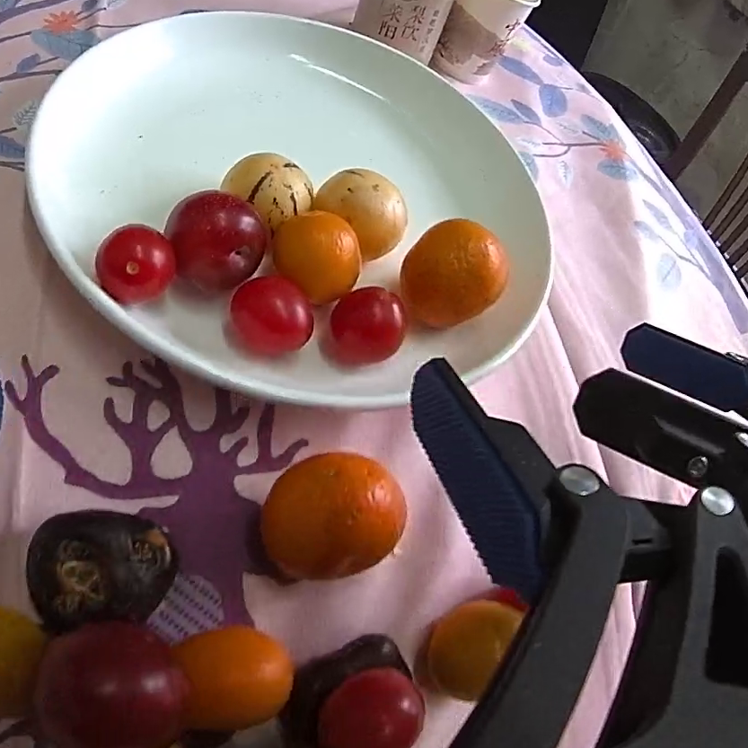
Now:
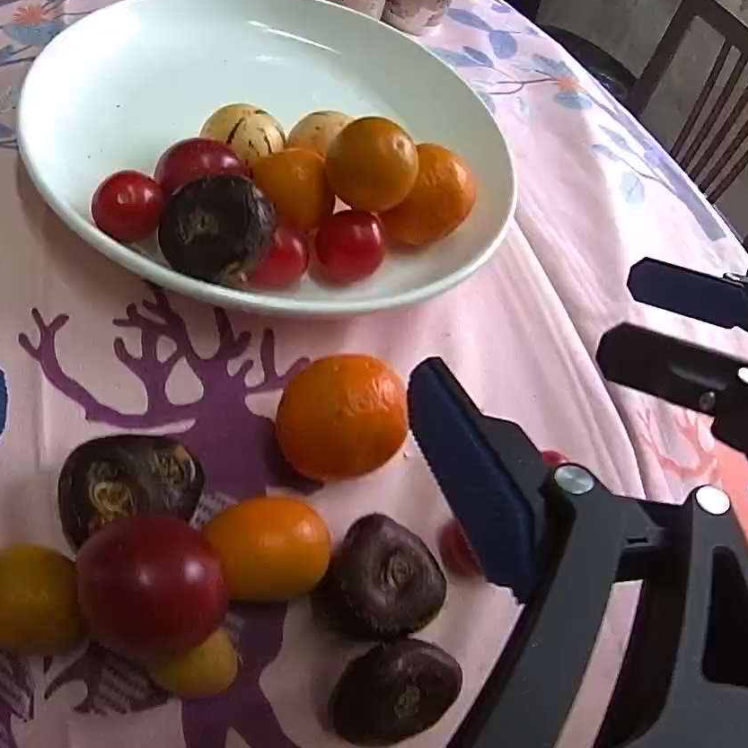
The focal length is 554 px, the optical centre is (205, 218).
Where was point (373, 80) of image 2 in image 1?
[414, 134]
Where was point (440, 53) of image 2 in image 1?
[486, 106]
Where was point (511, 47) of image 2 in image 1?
[560, 104]
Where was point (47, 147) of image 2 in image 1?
[55, 182]
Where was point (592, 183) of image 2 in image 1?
[629, 265]
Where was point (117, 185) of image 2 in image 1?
[123, 240]
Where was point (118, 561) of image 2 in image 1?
[76, 668]
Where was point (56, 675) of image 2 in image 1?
[5, 728]
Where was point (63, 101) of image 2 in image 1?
[81, 128]
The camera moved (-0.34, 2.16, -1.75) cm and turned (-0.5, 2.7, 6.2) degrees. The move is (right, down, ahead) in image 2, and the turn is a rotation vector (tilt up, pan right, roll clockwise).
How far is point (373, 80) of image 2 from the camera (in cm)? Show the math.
Same point in image 1: (414, 134)
Lens distortion: too large to triangulate
Estimated depth ≈ 33.6 cm
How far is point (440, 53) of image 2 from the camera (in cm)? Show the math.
Same point in image 1: (486, 106)
Lens distortion: too large to triangulate
Estimated depth ≈ 39.2 cm
